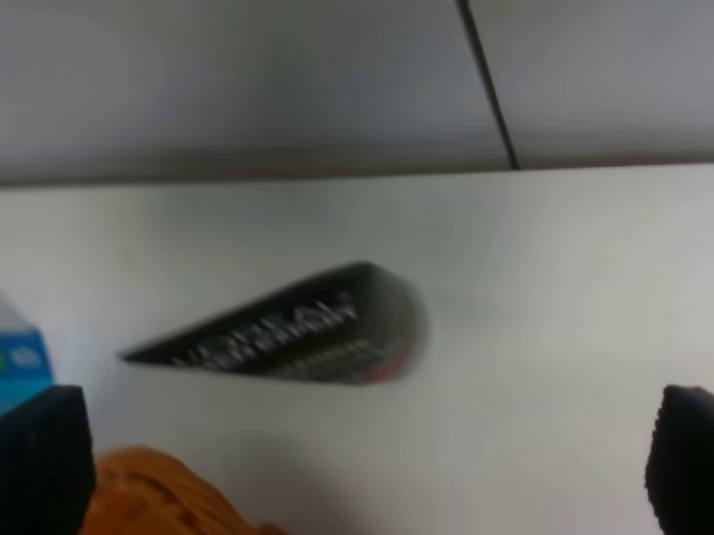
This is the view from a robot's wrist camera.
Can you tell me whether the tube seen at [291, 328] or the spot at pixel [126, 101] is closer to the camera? the tube seen at [291, 328]
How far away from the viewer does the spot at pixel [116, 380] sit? roughly 13.3in
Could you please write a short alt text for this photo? A dark tube with pale lettering lies on a white surface, with an orange object and a blue item partly in view.
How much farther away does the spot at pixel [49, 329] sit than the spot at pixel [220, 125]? roughly 2.6in
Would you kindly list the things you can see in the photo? Dark tube, orange object, blue-and-white item, white surface, black gripper fingers
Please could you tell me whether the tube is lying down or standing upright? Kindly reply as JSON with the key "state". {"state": "lying down"}
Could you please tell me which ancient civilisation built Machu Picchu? Machu Picchu was built by the Inca civilisation.
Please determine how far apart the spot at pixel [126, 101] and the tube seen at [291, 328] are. roughly 5.5in
